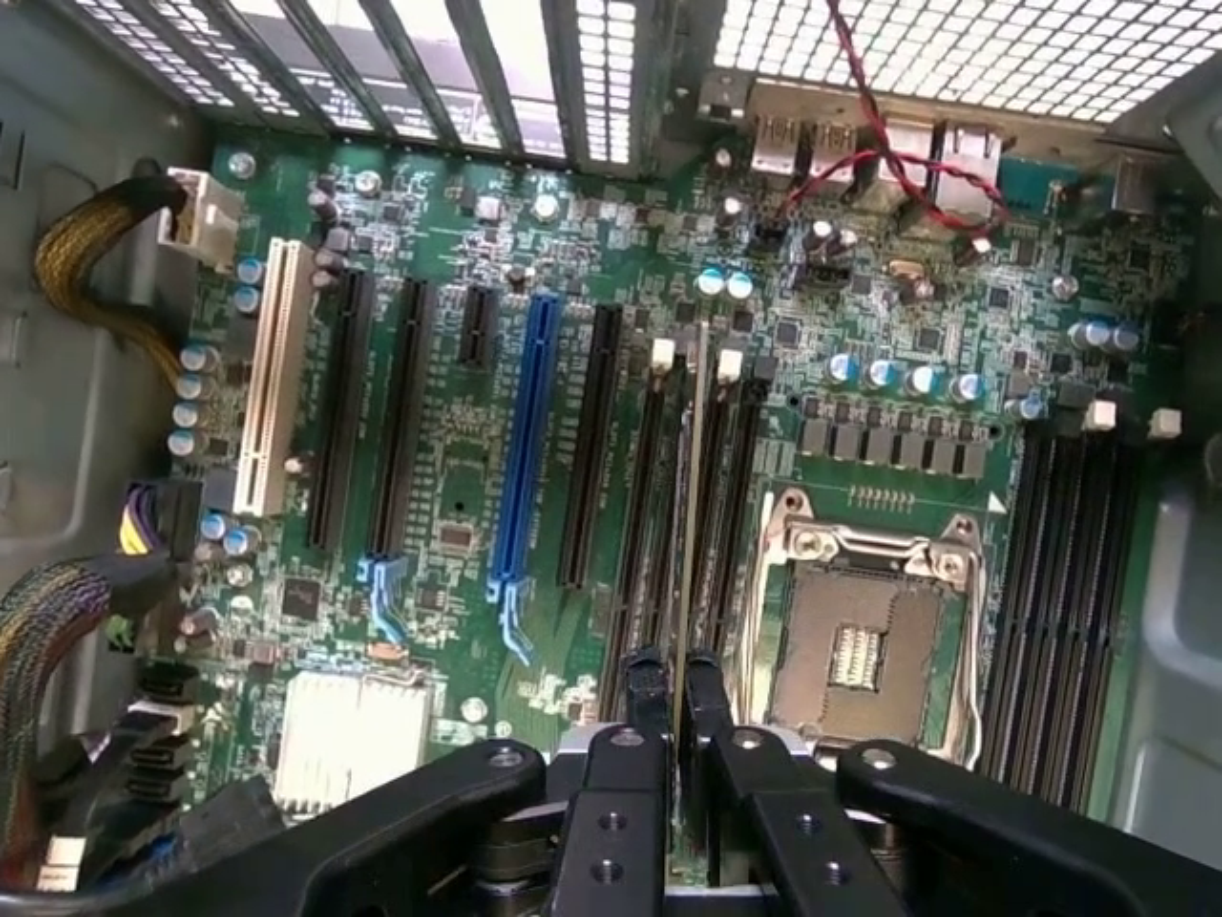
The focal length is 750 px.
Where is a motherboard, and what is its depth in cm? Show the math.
Location: (459, 499)
Endpoints: (176, 473), (1020, 483)
Apparent size = √((1020 − 176)² + (483 − 473)²) = 844 px
Real size ≈ 27.7 cm
Depth = focal length × real size ÷ apparent size = 750 × 27.7 ÷ 844 = 24.6 cm
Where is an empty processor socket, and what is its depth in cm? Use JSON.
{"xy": [858, 650], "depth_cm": 24.4}
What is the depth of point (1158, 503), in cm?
24.6
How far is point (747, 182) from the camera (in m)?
0.243
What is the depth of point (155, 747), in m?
0.238
